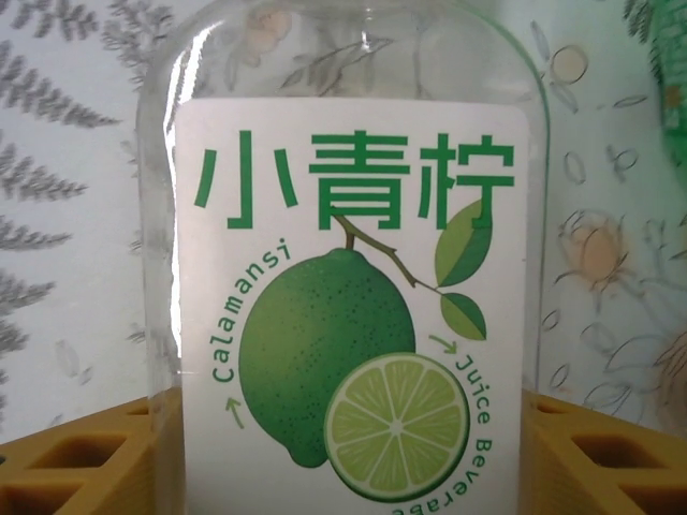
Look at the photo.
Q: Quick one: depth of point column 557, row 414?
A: 7.7 centimeters
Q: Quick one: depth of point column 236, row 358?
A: 6.2 centimeters
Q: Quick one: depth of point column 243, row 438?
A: 6.2 centimeters
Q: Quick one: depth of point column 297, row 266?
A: 6.2 centimeters
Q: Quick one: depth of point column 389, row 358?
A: 6.3 centimeters
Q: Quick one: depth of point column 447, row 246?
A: 6.3 centimeters
